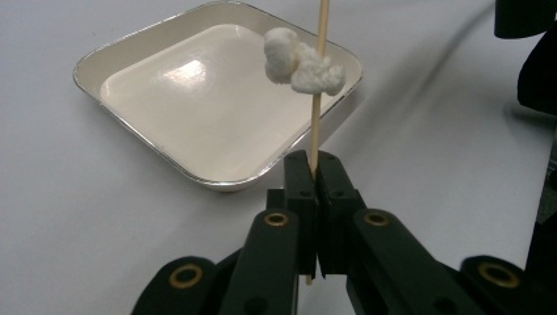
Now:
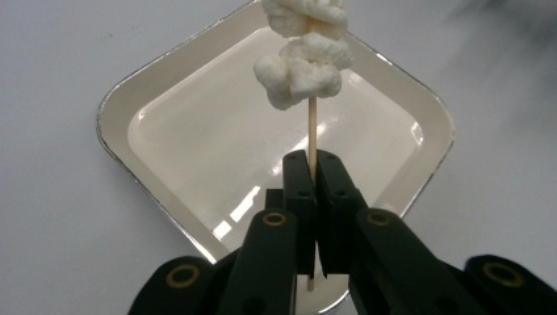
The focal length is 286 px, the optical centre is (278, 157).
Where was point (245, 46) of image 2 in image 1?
[200, 36]
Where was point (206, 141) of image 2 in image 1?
[165, 92]
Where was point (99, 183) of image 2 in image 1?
[73, 122]
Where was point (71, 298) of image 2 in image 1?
[40, 195]
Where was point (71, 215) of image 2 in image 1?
[47, 143]
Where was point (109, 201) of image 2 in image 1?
[81, 133]
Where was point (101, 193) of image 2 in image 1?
[75, 128]
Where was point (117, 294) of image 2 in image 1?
[79, 192]
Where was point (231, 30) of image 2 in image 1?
[189, 23]
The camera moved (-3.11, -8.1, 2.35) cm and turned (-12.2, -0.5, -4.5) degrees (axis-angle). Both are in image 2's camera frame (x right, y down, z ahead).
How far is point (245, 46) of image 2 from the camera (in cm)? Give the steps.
In image 1: (200, 36)
Lens distortion: small
Corrected for the turn = (200, 36) rotated by (12.2, 0.5, 4.5) degrees = (206, -51)
Shift in y = -51 − 46 = -97 px
Pixels from centre = -51 − 157 = -208 px
Depth = (focal length × move down − pixels from centre × move ahead) ÷ shift = (286 × (-8.1) − (-208) × 2.35) ÷ (-97) = (-2316.6 − (-488.8)) ÷ (-97) = -1827.8 ÷ (-97) = 18.8 cm
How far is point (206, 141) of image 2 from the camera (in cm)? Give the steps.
In image 1: (165, 92)
Lens distortion: small
Corrected for the turn = (165, 92) rotated by (12.2, 0.5, 4.5) degrees = (167, 14)
Shift in y = 14 − 141 = -127 px
Pixels from centre = 14 − 157 = -143 px
Depth = (focal length × move down − pixels from centre × move ahead) ÷ shift = (286 × (-8.1) − (-143) × 2.35) ÷ (-127) = (-2316.6 − (-336.05)) ÷ (-127) = -1980.55 ÷ (-127) = 15.6 cm
